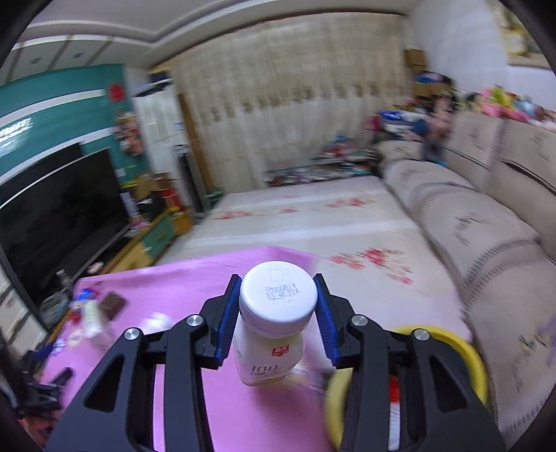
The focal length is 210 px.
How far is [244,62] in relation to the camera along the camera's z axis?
2073 millimetres

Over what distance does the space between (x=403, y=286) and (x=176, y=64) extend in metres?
3.479

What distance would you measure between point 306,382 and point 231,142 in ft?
9.330

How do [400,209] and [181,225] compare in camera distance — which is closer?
[400,209]

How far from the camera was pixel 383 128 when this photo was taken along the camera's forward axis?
6.134ft

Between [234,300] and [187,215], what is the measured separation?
2488 mm

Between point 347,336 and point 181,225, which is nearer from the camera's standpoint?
point 347,336

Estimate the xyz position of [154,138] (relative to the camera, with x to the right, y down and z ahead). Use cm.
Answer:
(-147.8, -108.6, 213.0)

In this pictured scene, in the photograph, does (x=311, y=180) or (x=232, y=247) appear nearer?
(x=232, y=247)

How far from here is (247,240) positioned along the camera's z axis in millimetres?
1561

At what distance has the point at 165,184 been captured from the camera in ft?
7.216

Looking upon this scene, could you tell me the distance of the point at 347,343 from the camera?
6.7 cm

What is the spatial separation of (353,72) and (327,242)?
213.6 centimetres

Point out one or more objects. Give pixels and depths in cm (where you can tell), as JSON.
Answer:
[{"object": "yellow-rimmed bin", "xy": [472, 357]}, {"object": "white plastic bottle", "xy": [275, 333], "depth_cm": 9.8}]

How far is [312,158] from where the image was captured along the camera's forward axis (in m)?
2.636

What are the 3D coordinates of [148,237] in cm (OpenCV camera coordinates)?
(-121.3, 9.8, 178.2)

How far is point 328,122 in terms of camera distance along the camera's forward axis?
2.379 metres

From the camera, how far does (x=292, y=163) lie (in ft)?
8.962
